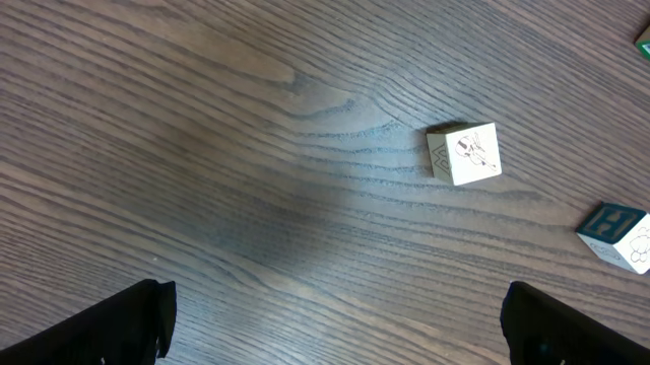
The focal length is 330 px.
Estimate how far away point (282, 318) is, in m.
0.226
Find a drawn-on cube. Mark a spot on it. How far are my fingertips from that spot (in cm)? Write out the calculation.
Where the fingertips would meet: pixel (323, 299), depth ≈ 9.5 cm
Drawn-on cube: pixel (612, 231), depth ≈ 21.5 cm
Ahead = object depth - fingertip depth = 21.5 - 9.5 = 12.0 cm
Right of the fingertips ≈ 19.0 cm
Down from the fingertips ≈ -0.2 cm
Total distance = sqrt(ahead^2 + right^2 + down^2) = sqrt(12.0^2 + 19.0^2 + (-0.2)^2) = 22.5 cm
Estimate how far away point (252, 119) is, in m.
0.204
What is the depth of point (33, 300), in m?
0.207
